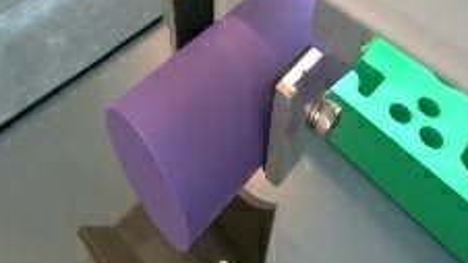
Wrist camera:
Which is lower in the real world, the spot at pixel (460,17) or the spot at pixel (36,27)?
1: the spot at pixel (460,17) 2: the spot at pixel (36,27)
2

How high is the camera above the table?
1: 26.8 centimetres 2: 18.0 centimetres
1

